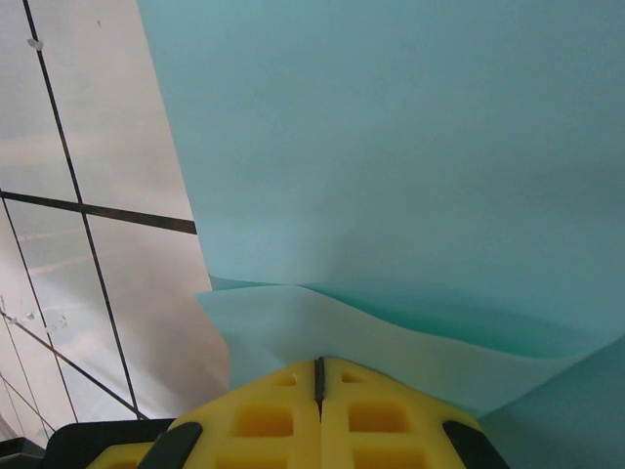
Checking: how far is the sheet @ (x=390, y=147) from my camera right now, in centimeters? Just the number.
6.7
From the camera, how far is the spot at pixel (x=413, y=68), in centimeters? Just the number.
6.1
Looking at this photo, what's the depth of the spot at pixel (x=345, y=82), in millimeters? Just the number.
69
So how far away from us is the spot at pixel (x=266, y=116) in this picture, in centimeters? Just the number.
8.1
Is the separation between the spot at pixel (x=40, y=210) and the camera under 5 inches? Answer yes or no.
No.
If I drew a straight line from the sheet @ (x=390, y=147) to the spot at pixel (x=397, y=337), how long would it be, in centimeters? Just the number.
3.8
